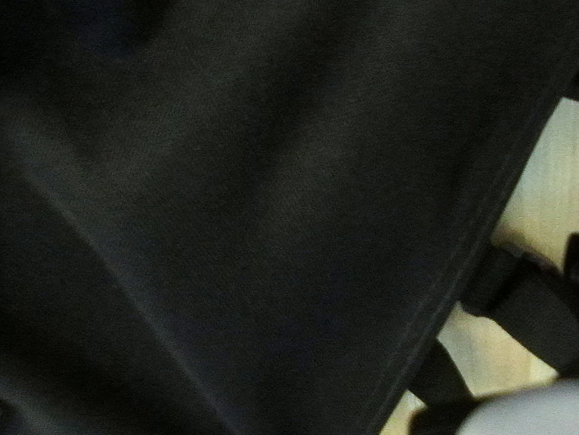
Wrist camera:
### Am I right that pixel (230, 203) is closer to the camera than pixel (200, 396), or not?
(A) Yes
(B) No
A

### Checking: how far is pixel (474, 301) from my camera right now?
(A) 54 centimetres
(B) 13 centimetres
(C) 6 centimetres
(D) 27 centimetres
D

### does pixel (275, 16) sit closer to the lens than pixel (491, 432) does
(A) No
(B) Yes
A

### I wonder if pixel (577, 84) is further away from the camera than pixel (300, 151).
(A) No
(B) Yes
B

